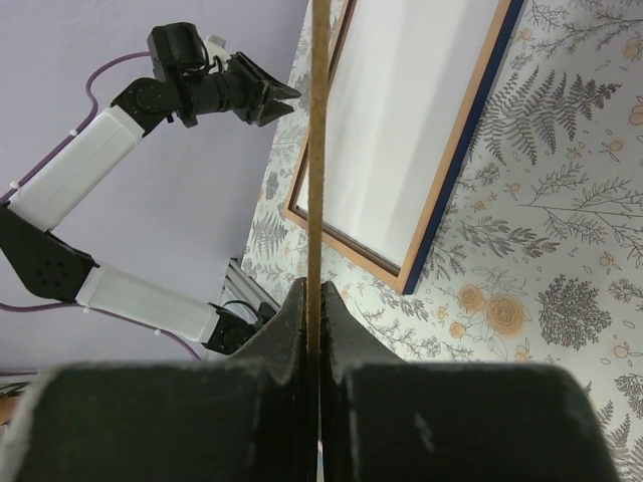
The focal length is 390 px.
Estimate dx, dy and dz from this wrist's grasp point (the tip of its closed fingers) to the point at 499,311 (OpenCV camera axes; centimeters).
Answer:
(18.2, 5.2, 24.2)

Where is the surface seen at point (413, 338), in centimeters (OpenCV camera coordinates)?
(11.3, 11.7, 47.6)

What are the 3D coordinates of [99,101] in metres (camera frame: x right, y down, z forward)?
(-0.405, -0.259, 0.719)

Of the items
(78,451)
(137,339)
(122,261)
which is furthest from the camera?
(137,339)

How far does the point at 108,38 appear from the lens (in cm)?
69.5

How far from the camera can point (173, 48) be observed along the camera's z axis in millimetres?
533

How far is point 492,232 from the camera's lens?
0.408 meters

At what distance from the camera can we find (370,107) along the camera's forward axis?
59.5 centimetres

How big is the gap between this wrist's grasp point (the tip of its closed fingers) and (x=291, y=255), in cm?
58.1

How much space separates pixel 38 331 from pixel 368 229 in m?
0.705

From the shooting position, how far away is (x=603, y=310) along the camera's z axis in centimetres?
31.9

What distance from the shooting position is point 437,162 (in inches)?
18.82

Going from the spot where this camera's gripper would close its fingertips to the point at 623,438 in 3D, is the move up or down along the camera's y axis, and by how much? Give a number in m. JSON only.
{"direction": "down", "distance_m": 0.132}

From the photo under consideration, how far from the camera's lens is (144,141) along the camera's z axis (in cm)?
77.7

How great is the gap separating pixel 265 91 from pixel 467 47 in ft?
0.988

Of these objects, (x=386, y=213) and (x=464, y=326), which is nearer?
(x=464, y=326)

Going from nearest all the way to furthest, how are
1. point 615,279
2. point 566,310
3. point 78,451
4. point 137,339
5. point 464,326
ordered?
point 78,451 < point 615,279 < point 566,310 < point 464,326 < point 137,339

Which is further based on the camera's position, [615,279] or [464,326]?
[464,326]

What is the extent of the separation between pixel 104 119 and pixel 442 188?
42.5 cm

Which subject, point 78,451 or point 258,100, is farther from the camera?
point 258,100

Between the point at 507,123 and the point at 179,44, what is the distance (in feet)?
1.421

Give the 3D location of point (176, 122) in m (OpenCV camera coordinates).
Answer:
(-0.292, -0.245, 0.797)

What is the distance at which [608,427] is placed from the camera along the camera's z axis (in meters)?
0.307

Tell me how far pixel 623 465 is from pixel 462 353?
153mm

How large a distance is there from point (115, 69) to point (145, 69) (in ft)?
0.170

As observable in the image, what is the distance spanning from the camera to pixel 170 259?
0.884 meters

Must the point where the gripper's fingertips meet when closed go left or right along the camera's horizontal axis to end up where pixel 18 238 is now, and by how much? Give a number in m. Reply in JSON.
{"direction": "left", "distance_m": 0.347}
